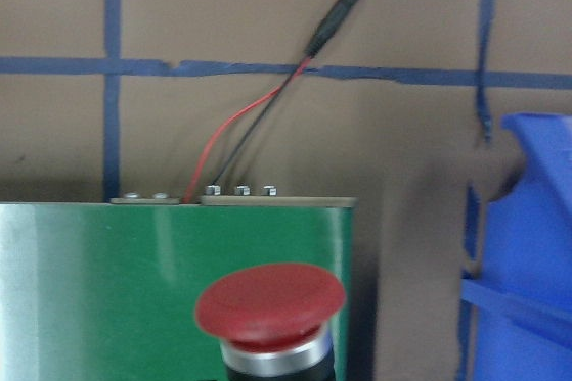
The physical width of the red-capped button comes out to four centimetres.
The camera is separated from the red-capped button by thirteen centimetres.
